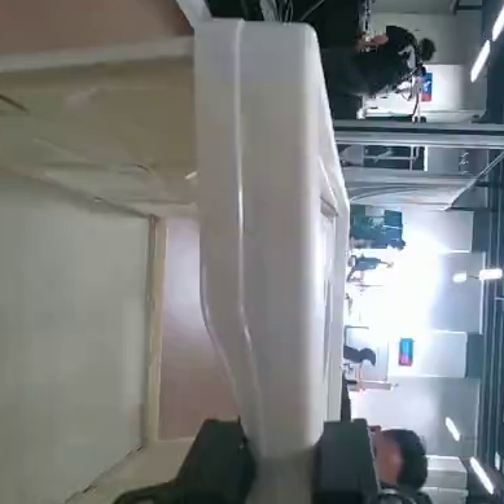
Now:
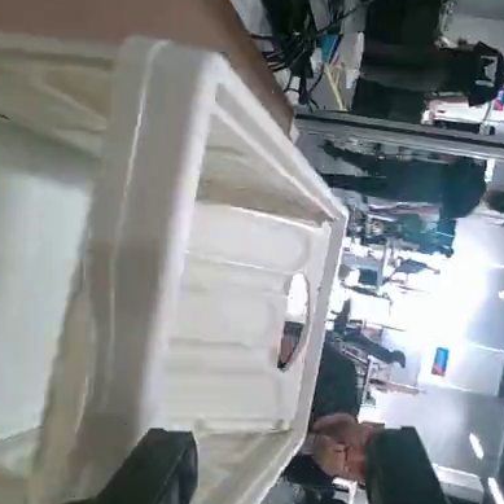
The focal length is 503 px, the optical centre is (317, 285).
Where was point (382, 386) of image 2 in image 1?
[355, 386]
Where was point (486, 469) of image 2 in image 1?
[465, 450]
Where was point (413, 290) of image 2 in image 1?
[370, 286]
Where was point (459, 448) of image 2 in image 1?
[437, 434]
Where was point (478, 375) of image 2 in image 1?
[444, 359]
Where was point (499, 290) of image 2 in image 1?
[452, 275]
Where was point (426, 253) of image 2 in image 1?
[380, 248]
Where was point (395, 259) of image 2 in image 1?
[350, 258]
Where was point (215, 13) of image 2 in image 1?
[169, 25]
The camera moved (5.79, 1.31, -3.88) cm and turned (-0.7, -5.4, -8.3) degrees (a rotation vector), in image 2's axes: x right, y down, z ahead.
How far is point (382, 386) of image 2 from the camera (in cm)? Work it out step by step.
In image 1: (355, 386)
Lens distortion: small
Without the rotation = (355, 386) rotated by (0.7, 5.4, 8.3) degrees = (388, 389)
Shift in x = 388 − 382 = 6 px, too small to triangulate
Depth by eye ≈ 676.8 cm
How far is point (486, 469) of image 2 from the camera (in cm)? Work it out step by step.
In image 1: (465, 450)
Lens distortion: small
Without the rotation = (465, 450) rotated by (0.7, 5.4, 8.3) degrees = (491, 472)
Shift in x = 491 − 486 = 5 px, too small to triangulate
Depth by eye ≈ 656.6 cm
